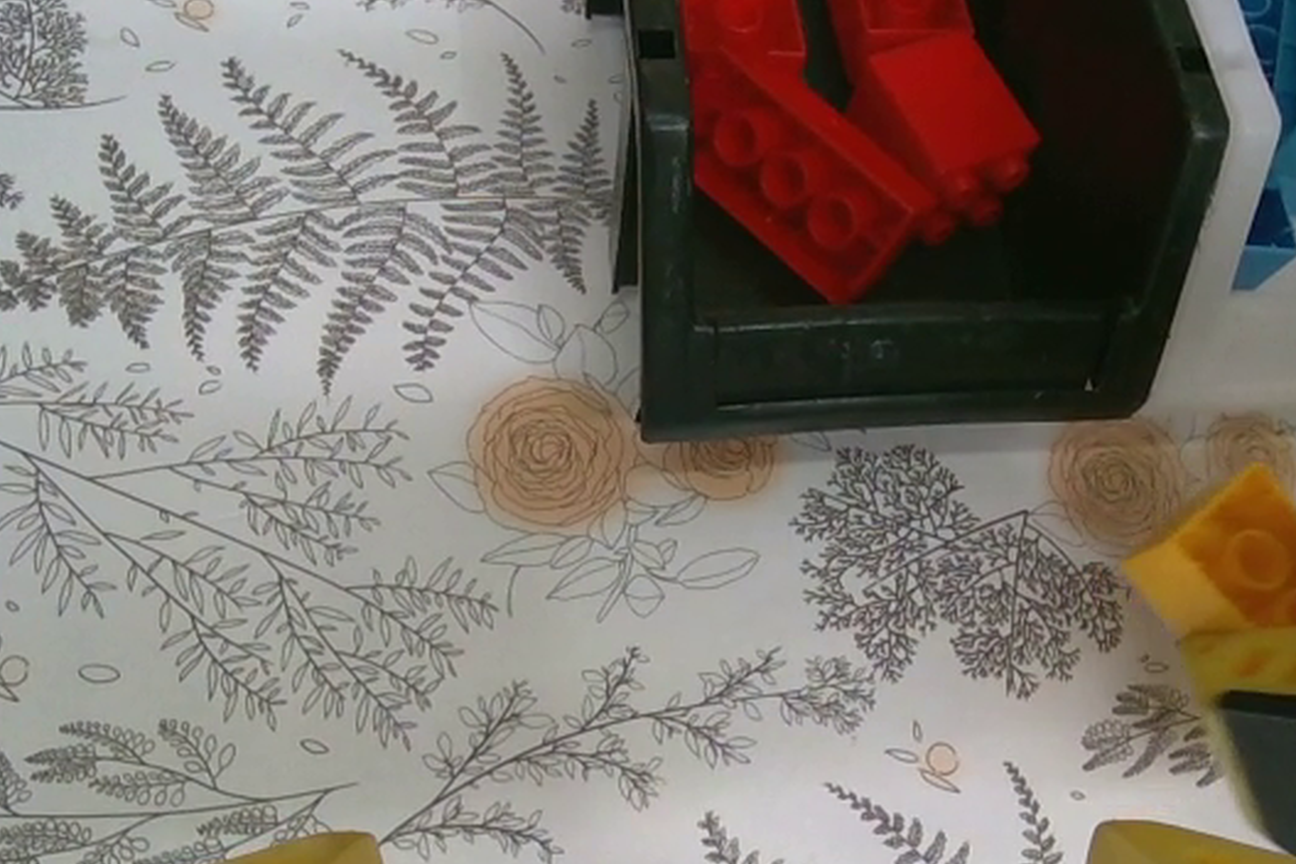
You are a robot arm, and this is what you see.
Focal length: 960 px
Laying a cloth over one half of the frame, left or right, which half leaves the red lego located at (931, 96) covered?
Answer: right
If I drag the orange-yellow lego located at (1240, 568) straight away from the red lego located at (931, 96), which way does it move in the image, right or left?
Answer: right
